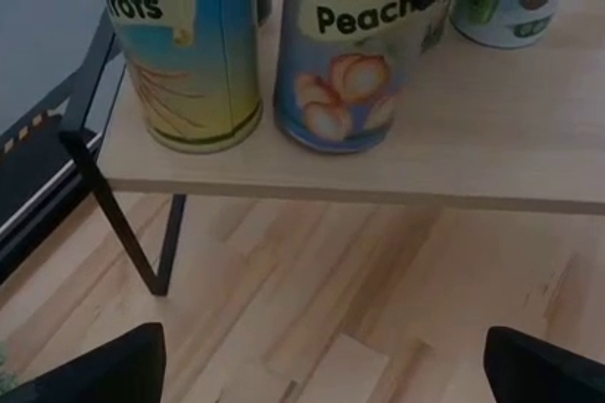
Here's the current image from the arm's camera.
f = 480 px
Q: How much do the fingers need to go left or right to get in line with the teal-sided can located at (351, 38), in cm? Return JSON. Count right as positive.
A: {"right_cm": 1.4}
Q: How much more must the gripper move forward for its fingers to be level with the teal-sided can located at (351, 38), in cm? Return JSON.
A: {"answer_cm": 12.3}
